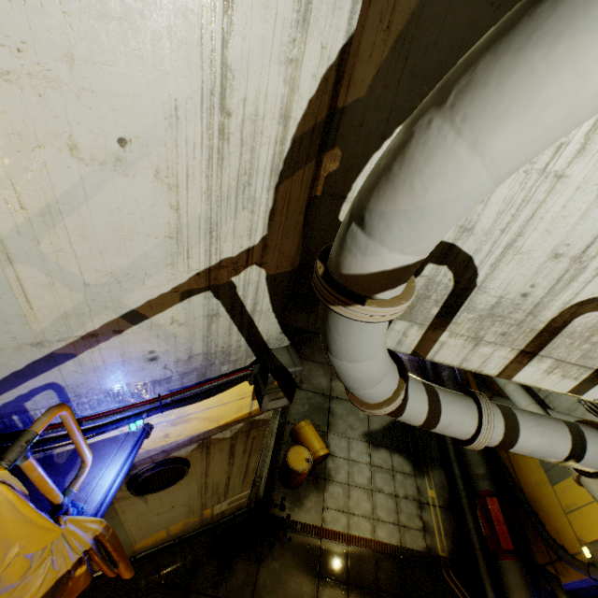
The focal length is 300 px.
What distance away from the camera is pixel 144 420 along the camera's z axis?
3.43 m

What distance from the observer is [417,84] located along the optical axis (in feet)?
6.62

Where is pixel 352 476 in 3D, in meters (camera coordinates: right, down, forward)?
(1.68, 5.57, 9.36)

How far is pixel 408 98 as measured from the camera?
81.4 inches

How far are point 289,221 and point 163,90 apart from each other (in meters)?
1.25

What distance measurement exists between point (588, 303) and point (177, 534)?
26.7ft

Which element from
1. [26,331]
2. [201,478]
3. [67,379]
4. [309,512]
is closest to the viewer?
[26,331]

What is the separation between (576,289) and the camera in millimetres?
2721

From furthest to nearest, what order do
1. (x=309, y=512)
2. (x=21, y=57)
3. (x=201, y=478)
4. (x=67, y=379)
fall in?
(x=309, y=512) → (x=201, y=478) → (x=67, y=379) → (x=21, y=57)

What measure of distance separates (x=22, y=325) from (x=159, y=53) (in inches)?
79.1

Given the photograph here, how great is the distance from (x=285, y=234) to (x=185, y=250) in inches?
33.8

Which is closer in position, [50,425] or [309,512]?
[50,425]

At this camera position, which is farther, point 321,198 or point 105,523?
point 105,523

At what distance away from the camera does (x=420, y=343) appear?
11.0 feet

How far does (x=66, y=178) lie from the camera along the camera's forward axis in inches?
67.7

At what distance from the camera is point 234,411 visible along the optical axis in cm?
421

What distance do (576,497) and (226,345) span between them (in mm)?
10132

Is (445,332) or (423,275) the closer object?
(423,275)

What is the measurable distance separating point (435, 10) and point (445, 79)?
3.50 ft

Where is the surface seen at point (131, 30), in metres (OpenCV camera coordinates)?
(-0.82, -1.32, 1.47)

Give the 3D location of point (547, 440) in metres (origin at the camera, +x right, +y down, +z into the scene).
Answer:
(2.69, 1.53, 3.24)

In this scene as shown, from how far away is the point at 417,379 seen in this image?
3184 millimetres

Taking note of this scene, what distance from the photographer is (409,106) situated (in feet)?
6.86
